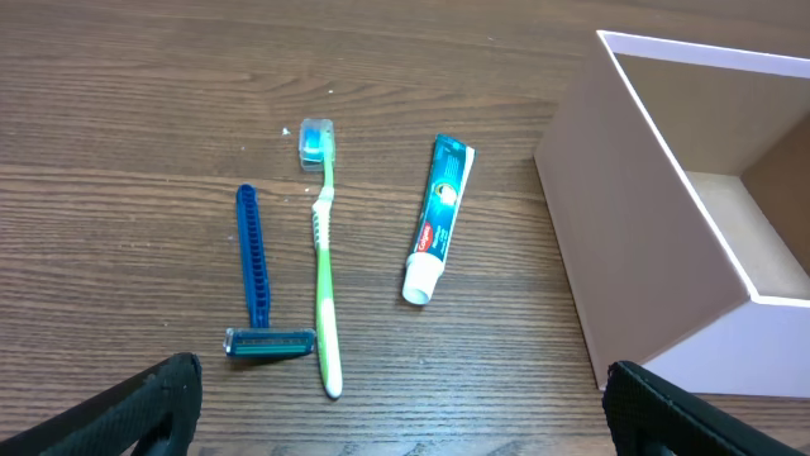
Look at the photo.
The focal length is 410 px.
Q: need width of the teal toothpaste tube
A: 0.021 m
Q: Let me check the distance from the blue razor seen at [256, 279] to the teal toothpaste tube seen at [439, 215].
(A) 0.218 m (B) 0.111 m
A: (B)
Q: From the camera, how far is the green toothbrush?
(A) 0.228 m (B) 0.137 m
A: (A)
